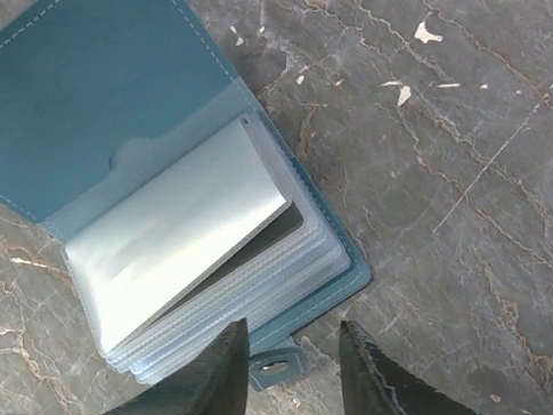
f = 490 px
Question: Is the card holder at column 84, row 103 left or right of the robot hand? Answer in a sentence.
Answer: To line up with the card holder at column 84, row 103, the gripper must shift left.

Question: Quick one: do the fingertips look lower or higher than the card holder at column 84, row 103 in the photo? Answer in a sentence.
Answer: In the photo, the fingertips appear lower than the card holder at column 84, row 103.

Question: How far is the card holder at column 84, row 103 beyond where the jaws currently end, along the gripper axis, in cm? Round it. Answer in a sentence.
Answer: Counting only the direction the gripper points, the card holder at column 84, row 103 is ahead of the jaw tips by 7 cm.

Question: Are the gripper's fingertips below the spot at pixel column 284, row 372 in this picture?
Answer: No.

